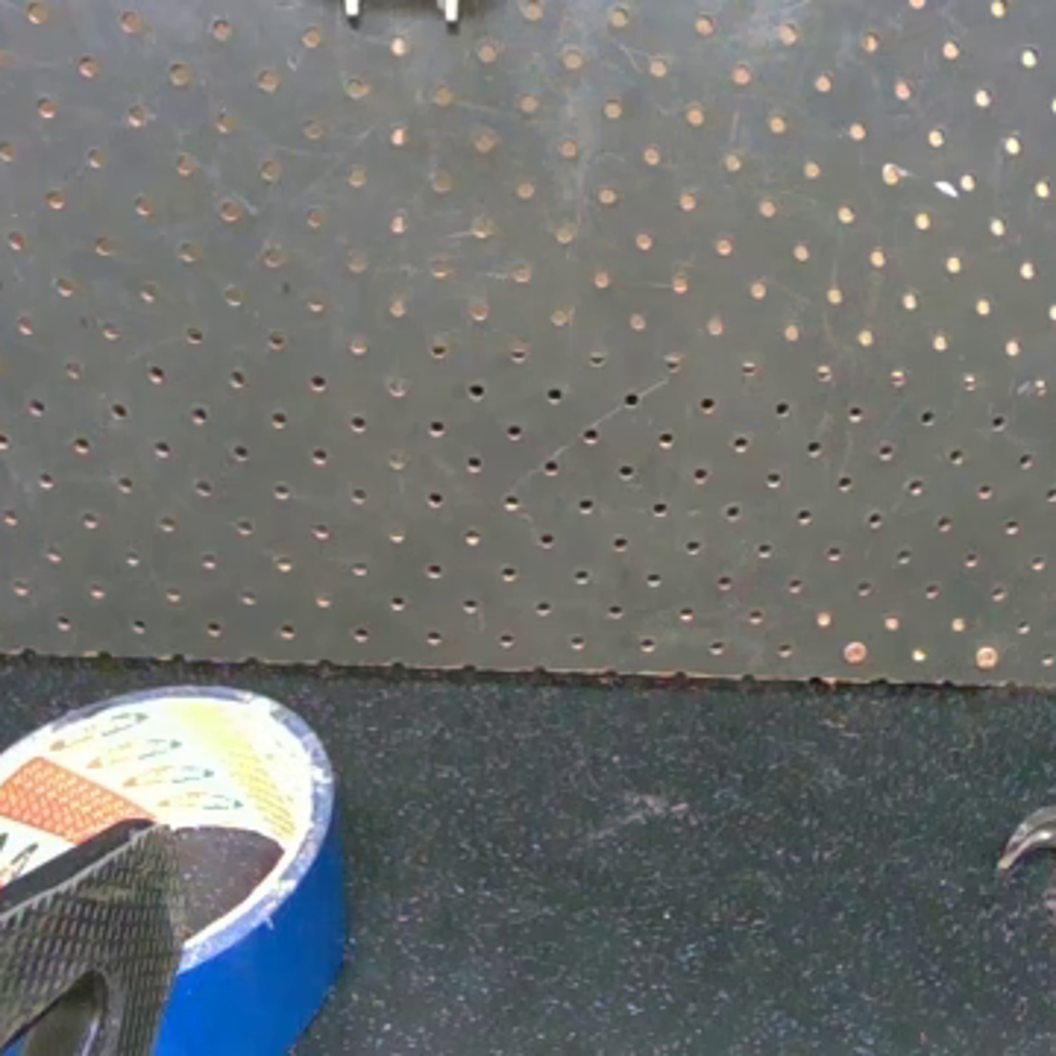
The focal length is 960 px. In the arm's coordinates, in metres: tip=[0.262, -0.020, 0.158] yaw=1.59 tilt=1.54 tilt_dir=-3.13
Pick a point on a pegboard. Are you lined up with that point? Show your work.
Pegboard: at (626, 353)
Going straight down, the gripper lands: below the picture
Gap right in the picture ≈ 0.000 m
Gap up in the picture ≈ 0.230 m
Picture right, in the arm's axes = (cos(yaw), sin(yaw)) = (cos(1.59), sin(1.59)) = (-0.019, 1.000)
Picture up, in the arm's axes = (-sin(yaw), cos(yaw)) = (-1.000, -0.019)
Move = gap right * picture right + gap up * picture up = 0.000 * (-0.019, 1.000) + 0.230 * (-1.000, -0.019) = (-0.230, -0.004) m
Goal = tip + move = (0.262, -0.020) + (-0.230, -0.004) = (0.032, -0.024) m
Length of the move = sqrt((-0.230)^2 + (-0.004)^2) = 0.230 m
Lined up (within 0.02 m)? 0.230 >= 0.02, so no
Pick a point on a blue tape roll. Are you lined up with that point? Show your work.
Blue tape roll: at (291, 954)
Going straight down, the gripper lands: below the picture
Gap right in the picture ≈ -0.066 m
Gap up in the picture ≈ 0.068 m
Picture right, in the arm's axes = (cos(yaw), sin(yaw)) = (cos(1.59), sin(1.59)) = (-0.019, 1.000)
Picture up, in the arm's axes = (-sin(yaw), cos(yaw)) = (-1.000, -0.019)
Move = gap right * picture right + gap up * picture up = -0.066 * (-0.019, 1.000) + 0.068 * (-1.000, -0.019) = (-0.067, -0.067) m
Goal = tip + move = (0.262, -0.020) + (-0.067, -0.067) = (0.195, -0.087) m
Length of the move = sqrt((-0.067)^2 + (-0.067)^2) = 0.095 m
Lined up (within 0.02 m)? 0.095 >= 0.02, so no
